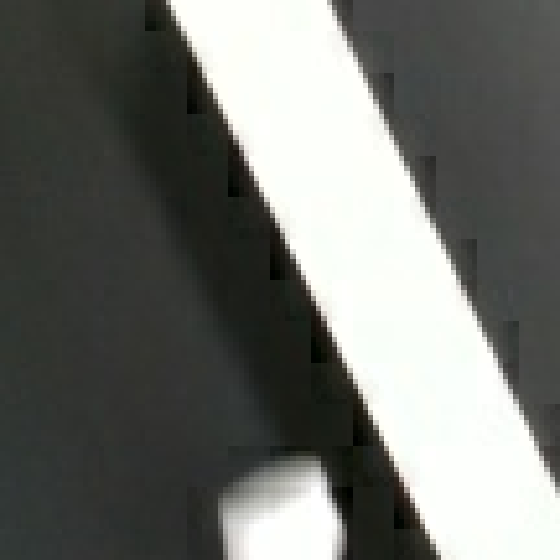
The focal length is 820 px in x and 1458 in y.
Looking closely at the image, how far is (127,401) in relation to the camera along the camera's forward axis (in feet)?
0.56

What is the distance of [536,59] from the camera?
16.8cm

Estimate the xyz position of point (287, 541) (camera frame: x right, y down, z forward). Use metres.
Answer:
(0.001, 0.028, 0.156)

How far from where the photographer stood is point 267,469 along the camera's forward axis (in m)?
0.17

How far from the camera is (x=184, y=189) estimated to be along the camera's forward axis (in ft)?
0.56

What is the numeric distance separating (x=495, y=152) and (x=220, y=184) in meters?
0.06

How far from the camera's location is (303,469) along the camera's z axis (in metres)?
0.17

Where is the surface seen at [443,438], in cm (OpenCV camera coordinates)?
(2.9, 1.6, 14.2)

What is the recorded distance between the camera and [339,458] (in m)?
0.17

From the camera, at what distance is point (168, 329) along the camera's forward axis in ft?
0.56

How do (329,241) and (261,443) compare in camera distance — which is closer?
(329,241)

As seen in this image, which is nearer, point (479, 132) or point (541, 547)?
point (541, 547)

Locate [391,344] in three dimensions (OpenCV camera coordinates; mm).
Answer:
(19, 6, 142)

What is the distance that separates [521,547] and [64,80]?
10.3 cm

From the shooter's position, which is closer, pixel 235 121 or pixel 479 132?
pixel 235 121

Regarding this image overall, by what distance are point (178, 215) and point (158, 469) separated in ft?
0.10

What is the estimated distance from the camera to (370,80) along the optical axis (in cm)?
16.9

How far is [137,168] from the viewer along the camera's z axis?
171 millimetres

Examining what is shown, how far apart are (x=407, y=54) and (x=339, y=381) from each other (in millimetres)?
41

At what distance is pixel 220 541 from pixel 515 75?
0.08 m
